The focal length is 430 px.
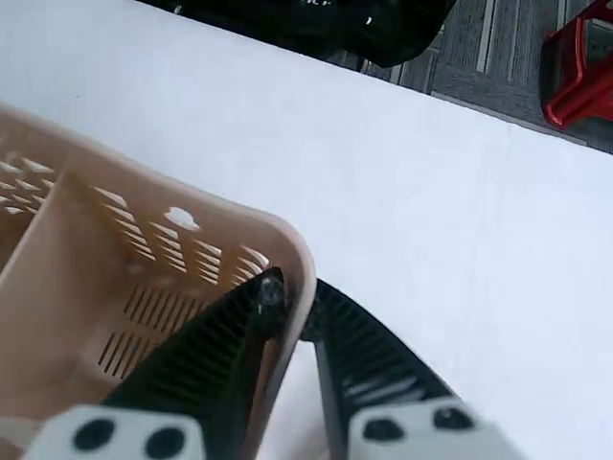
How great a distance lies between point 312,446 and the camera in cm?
23.9

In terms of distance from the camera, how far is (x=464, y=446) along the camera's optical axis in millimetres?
72

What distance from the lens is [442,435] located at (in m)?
0.074

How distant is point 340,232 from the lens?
272mm

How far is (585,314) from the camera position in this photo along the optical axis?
0.276 meters

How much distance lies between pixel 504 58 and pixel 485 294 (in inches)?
44.02

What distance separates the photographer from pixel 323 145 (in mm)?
284

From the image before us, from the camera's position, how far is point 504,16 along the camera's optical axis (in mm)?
1214

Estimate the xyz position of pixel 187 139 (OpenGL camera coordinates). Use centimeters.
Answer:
(-7.2, 5.3, -27.5)

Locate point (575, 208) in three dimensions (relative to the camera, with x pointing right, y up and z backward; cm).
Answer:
(18.4, 1.0, -29.3)

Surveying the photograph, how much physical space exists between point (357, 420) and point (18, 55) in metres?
0.315

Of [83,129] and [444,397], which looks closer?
[444,397]

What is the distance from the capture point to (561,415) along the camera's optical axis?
258 mm

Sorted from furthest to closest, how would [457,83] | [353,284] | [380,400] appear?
[457,83] → [353,284] → [380,400]

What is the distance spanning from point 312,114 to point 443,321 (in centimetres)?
15.5

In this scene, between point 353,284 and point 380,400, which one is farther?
point 353,284

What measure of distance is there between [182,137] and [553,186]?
24.7 centimetres

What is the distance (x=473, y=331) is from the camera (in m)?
0.265

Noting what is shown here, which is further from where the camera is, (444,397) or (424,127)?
(424,127)

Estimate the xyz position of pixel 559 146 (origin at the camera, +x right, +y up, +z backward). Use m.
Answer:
(0.179, 0.054, -0.302)

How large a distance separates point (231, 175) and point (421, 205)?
4.87 inches

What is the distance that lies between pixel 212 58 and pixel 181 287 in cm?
15.4

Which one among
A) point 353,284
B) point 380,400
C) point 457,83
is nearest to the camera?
point 380,400
